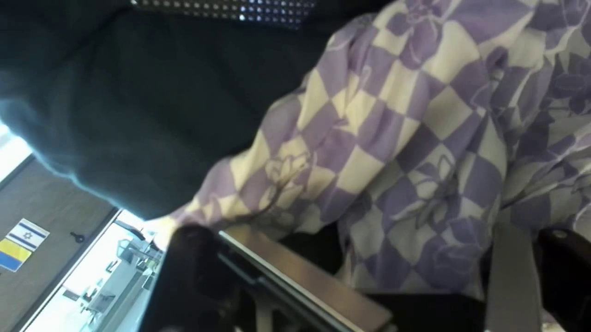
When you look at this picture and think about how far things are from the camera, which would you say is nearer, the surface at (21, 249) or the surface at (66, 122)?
The surface at (66, 122)
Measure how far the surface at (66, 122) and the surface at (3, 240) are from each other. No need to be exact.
4.3m
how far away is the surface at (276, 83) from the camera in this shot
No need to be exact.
0.1m
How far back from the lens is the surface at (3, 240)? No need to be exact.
3.3m
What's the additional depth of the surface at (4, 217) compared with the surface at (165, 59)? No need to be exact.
3.3m
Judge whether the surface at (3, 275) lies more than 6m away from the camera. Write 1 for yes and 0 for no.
0
